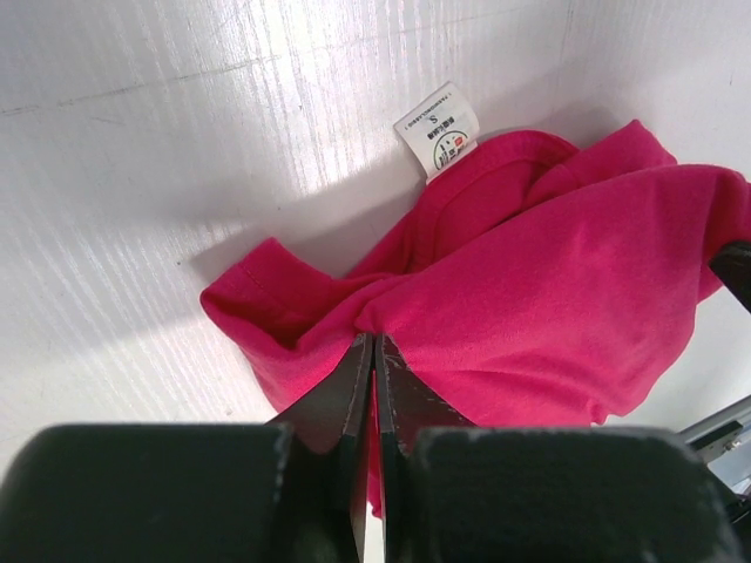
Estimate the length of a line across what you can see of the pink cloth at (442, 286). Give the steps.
Actual span ≈ 18.3 cm
Opposite edges: (204, 306), (706, 265)
Span in the image = √((706 - 204)² + (306 - 265)²) = 504 px
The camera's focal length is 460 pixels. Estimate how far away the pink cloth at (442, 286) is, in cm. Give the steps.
Distance = focal length × actual span / span in the image = 460 × 18.3 / 504 = 16.7 cm
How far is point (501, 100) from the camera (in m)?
0.171
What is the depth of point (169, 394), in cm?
18.9
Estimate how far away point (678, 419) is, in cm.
47.0
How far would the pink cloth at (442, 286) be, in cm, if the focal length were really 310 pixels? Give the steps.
Distance = focal length × actual span / span in the image = 310 × 18.3 / 504 = 11.3 cm
